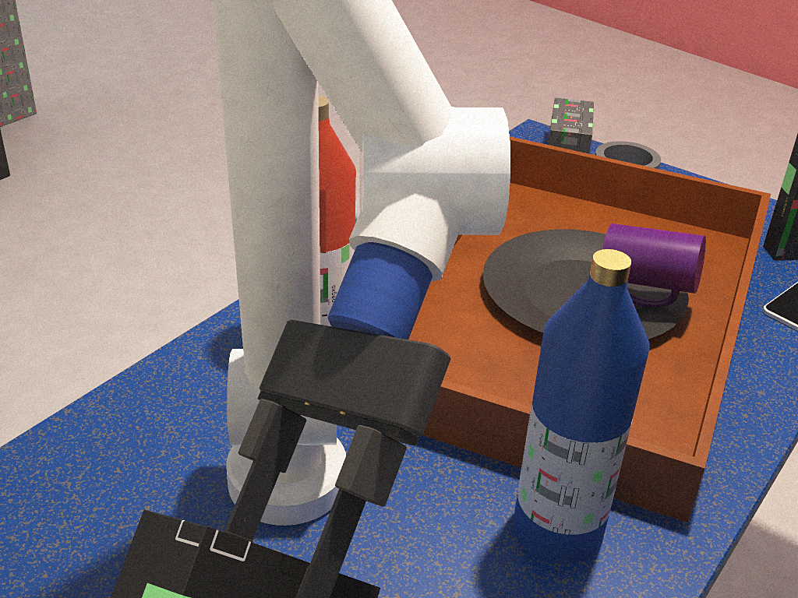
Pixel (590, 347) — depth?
76.2 centimetres.
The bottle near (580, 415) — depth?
79.2 centimetres.
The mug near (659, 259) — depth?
115.2 centimetres.
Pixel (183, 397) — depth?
106.5 centimetres.
